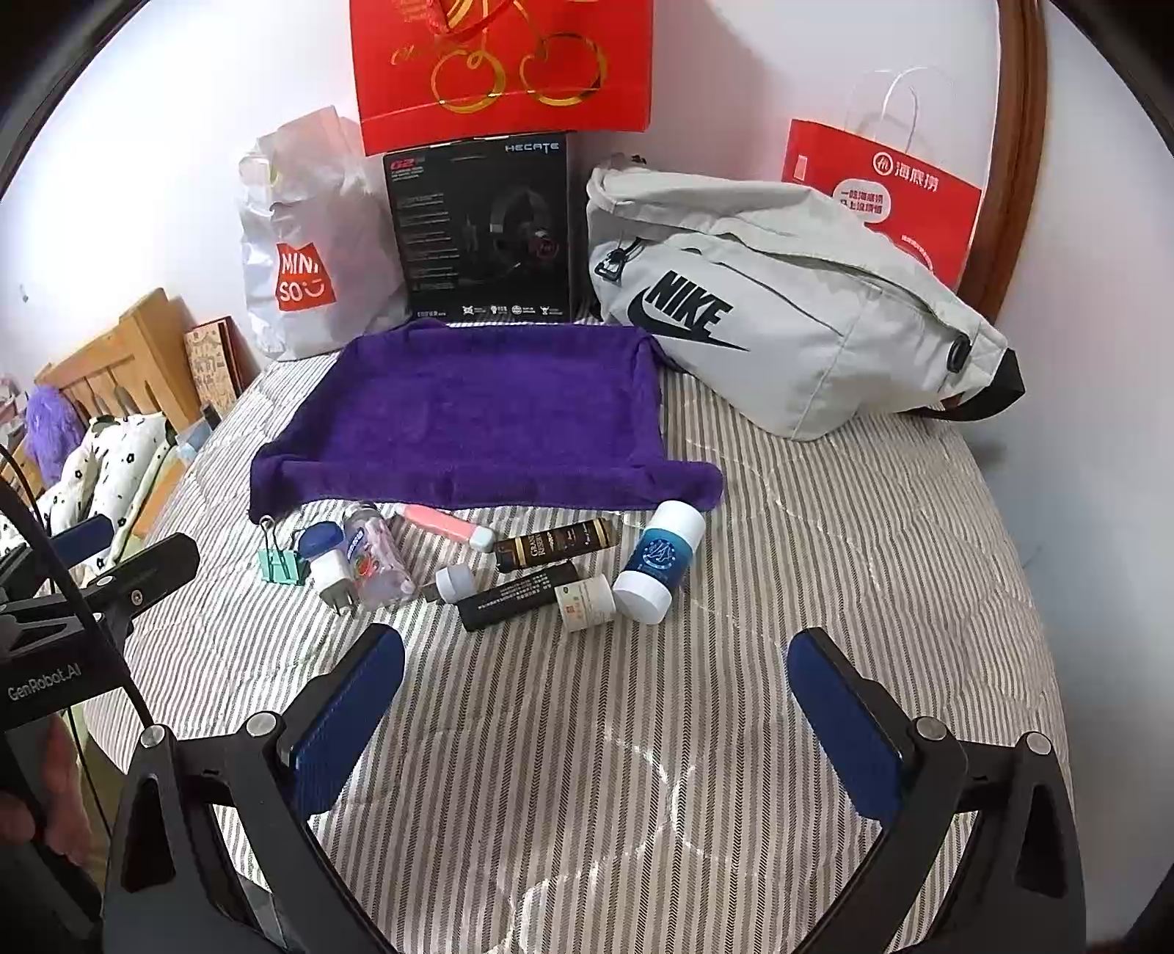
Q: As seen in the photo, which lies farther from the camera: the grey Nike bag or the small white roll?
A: the grey Nike bag
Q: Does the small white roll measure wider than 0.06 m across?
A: no
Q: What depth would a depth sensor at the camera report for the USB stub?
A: about 0.266 m
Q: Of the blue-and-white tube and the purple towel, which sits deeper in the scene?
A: the purple towel
